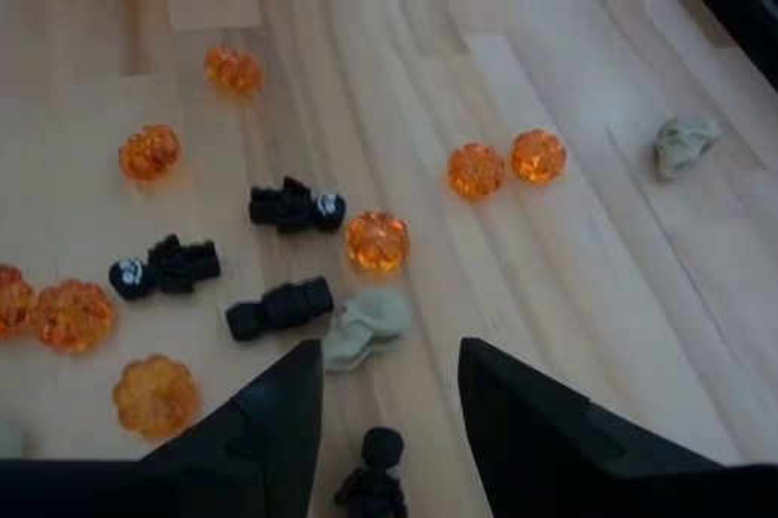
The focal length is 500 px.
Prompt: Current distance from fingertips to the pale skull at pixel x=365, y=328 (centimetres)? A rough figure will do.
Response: 4

